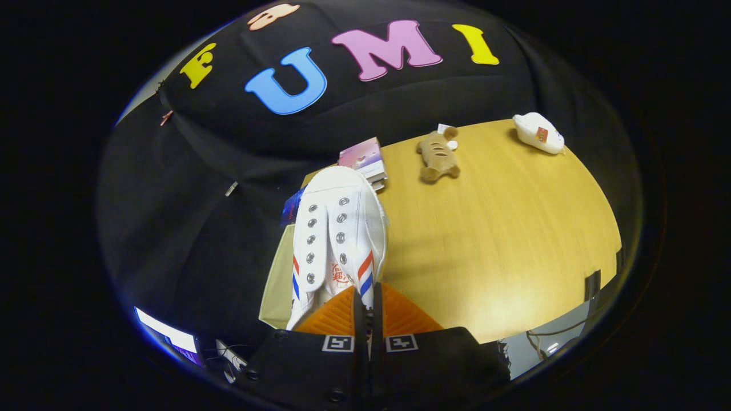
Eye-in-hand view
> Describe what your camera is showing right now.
My gripper is by a white shoe with red and blue stripes, next to a light wooden table with a brown plush toy and a white item on it, and colourful letters on a black cloth behind.
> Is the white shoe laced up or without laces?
The white shoe has no laces in its eyelets.
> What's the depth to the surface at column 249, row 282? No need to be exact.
about 78 centimeters
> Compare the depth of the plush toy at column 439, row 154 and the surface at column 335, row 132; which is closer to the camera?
the plush toy at column 439, row 154
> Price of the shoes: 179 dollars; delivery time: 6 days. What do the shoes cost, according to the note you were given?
The shoes cost 179 dollars.
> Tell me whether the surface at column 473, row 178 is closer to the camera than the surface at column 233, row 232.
yes
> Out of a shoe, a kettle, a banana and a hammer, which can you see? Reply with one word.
Shoe
